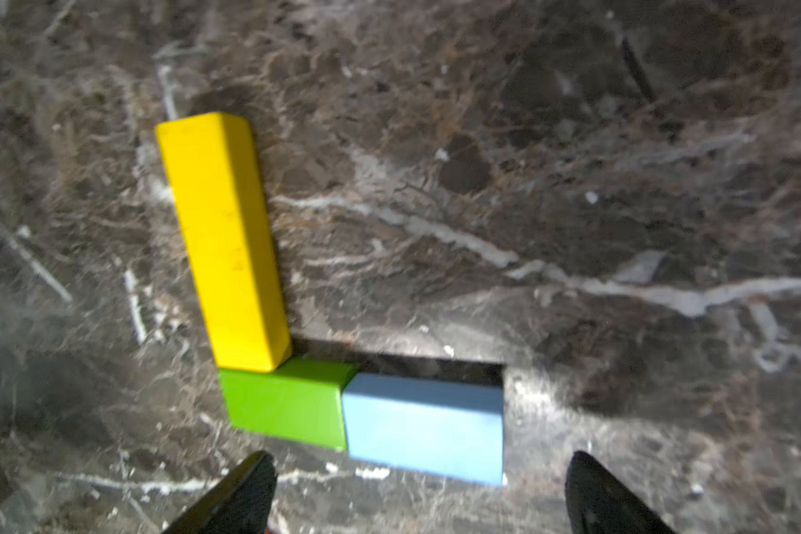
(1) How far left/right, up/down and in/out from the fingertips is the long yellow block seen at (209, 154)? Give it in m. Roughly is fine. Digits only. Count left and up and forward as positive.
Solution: 0.07, 0.08, 0.05
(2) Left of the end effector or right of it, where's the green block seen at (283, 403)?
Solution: left
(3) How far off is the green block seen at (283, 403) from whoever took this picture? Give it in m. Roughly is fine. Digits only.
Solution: 0.13
